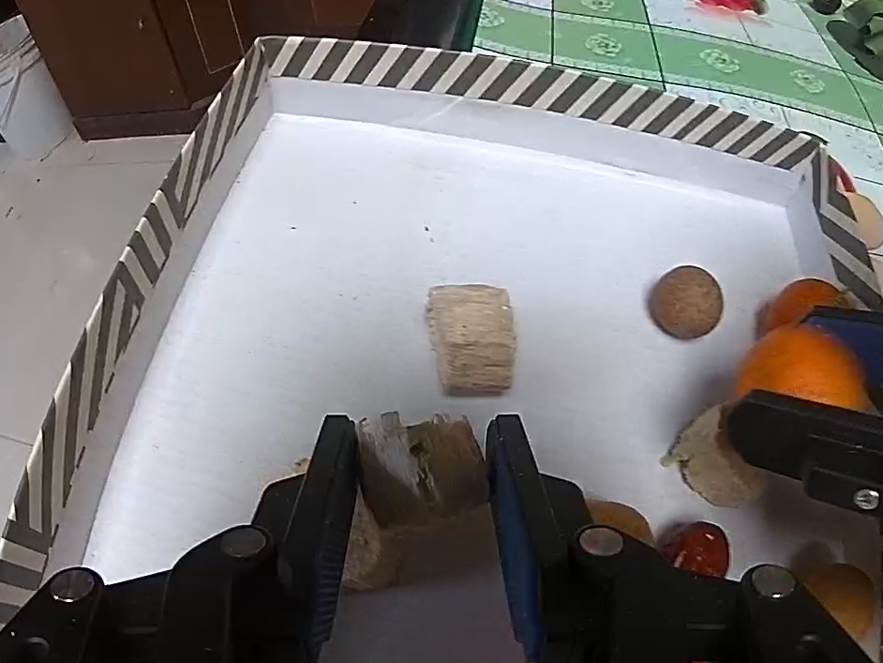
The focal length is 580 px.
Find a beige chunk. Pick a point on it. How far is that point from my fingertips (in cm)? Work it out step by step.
Where the fingertips would meet: at (420, 433), depth ≈ 13.1 cm
Beige chunk: at (471, 325), depth ≈ 13.9 cm
Forward = object depth - fingertip depth = 13.9 - 13.1 = 0.8 cm
Right of the fingertips ≈ 1.2 cm
Down from the fingertips ≈ -2.4 cm
Distance = √(forward² + right² + down²) = √(0.8² + 1.2² + (-2.4)²) = 2.8 cm
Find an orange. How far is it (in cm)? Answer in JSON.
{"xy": [804, 364], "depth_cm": 10.6}
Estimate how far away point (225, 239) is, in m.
0.184
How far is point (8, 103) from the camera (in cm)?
126.6
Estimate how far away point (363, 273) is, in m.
0.179
